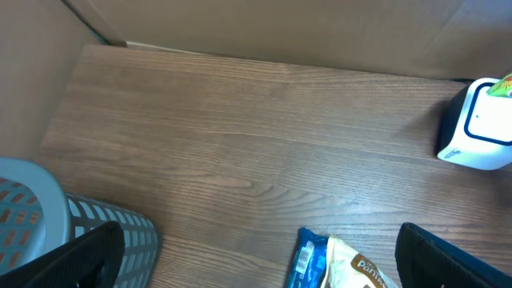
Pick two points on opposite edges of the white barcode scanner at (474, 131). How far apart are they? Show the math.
Real size ≈ 13.9 cm
Edges: (474, 82), (474, 167)
Size in the image = 167 - 82 = 85 px
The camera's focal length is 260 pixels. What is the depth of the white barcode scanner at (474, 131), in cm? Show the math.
Distance from the camera = focal length × real size / size in the image = 260 × 13.9 / 85 = 42.5 cm
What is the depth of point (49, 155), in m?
0.551
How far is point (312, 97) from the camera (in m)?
0.515
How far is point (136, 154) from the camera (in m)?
0.525
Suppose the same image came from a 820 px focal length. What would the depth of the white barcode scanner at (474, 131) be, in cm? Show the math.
Distance from the camera = focal length × real size / size in the image = 820 × 13.9 / 85 = 134.1 cm
